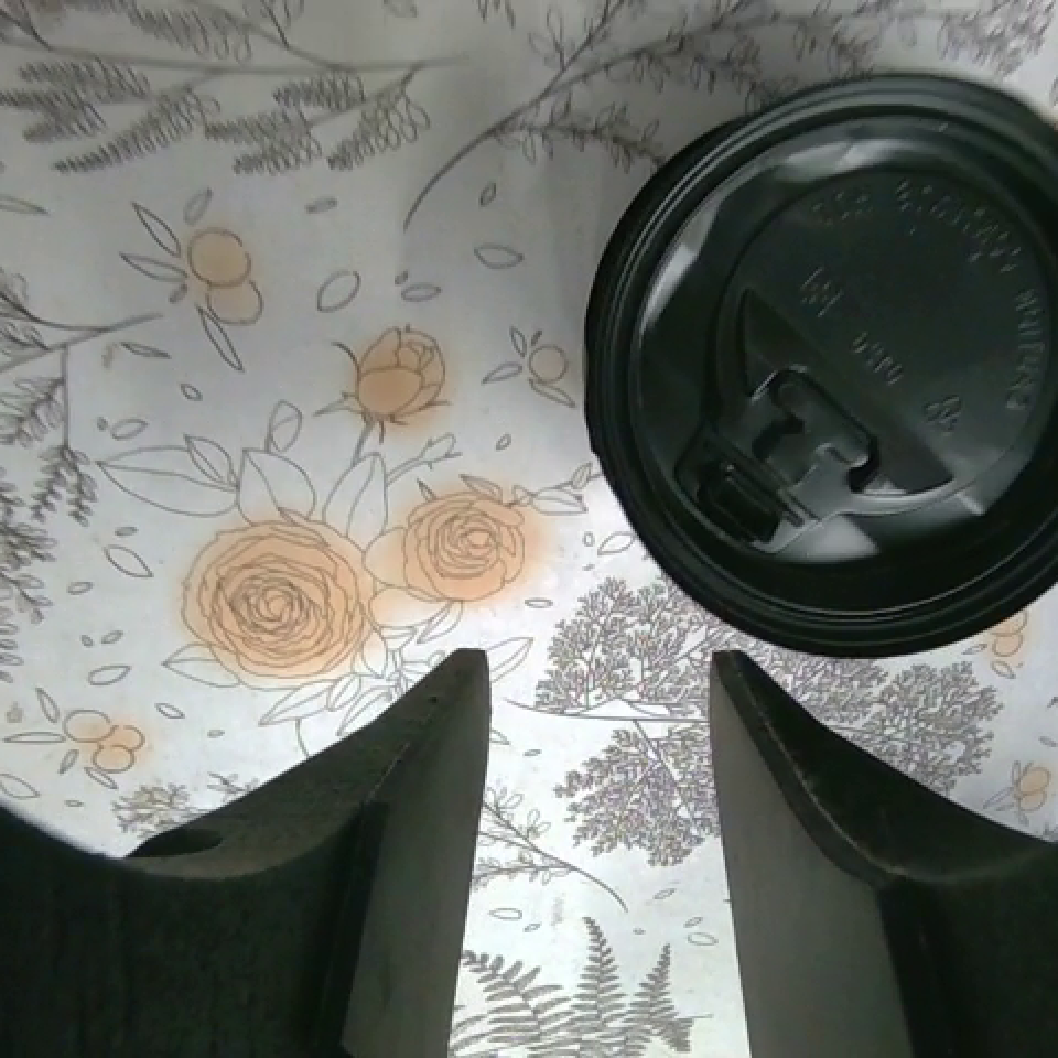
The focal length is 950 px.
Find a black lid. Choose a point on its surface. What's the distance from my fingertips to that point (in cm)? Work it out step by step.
Where the fingertips would meet: at (603, 659), depth ≈ 14.9 cm
Black lid: at (876, 314), depth ≈ 15.7 cm
Ahead = object depth - fingertip depth = 15.7 - 14.9 = 0.8 cm
Right of the fingertips ≈ 4.5 cm
Down from the fingertips ≈ -5.6 cm
Straight-line distance = sqrt(ahead^2 + right^2 + down^2) = sqrt(0.8^2 + 4.5^2 + (-5.6)^2) = 7.2 cm
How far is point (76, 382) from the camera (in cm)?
17.6
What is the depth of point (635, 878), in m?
0.259
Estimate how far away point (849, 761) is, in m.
0.096
